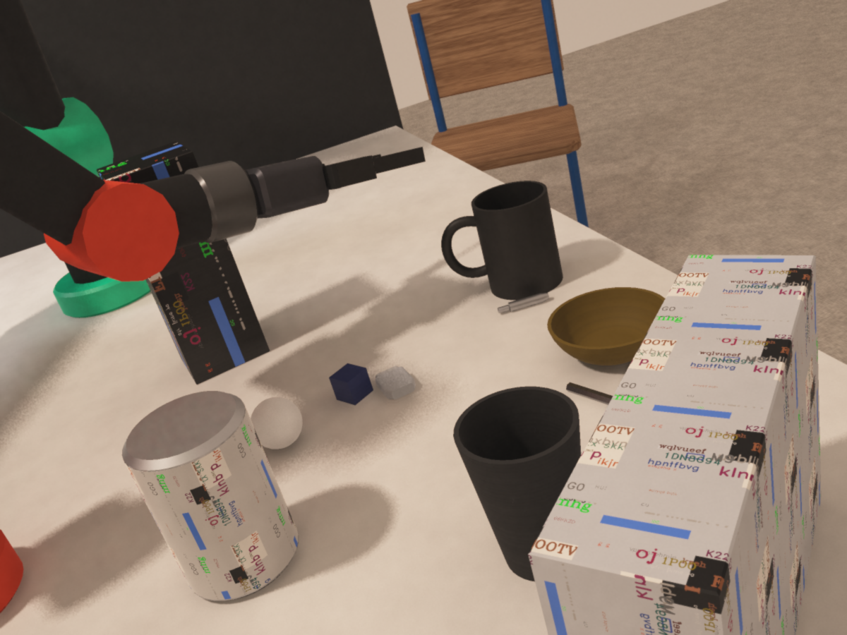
Q1. From the camera, how far is the mug at (511, 240)? In millimeters, please. Format: JSON
A1. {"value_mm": 710}

Q2. Give the 3D distance separating the spot at pixel (663, 61) and the cube at (351, 384). In millimeters, please. Format: JSON
A2. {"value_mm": 4367}

Q3. Need depth of the ball at (277, 422) from the camera. In millimeters, please. Format: JSON
A3. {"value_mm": 595}

Q4. I'd like the distance from the camera to the plug at (524, 303). In millimeters, please. Format: JSON
A4. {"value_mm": 717}

Q5. The spot at pixel (317, 592) and the cube at (351, 384): which one is nearer to the camera? Format: JSON
A5. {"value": "spot at pixel (317, 592)"}

Q6. Length of the straight line joining the plug at (524, 303) and the ball at (277, 422)? In millimeters, please. Format: JSON
A6. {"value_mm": 251}

